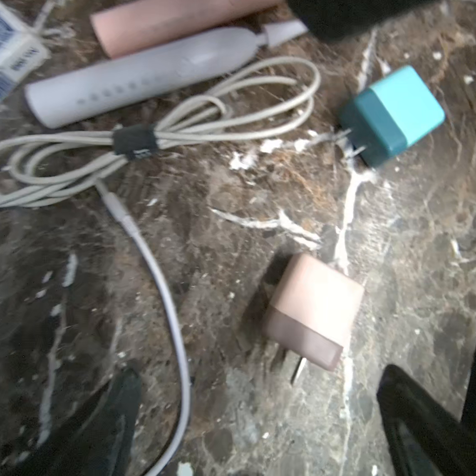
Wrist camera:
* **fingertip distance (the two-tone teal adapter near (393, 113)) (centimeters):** 15
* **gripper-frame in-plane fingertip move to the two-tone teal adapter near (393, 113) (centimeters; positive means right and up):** (8, 7)
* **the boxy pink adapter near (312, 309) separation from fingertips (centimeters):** 6
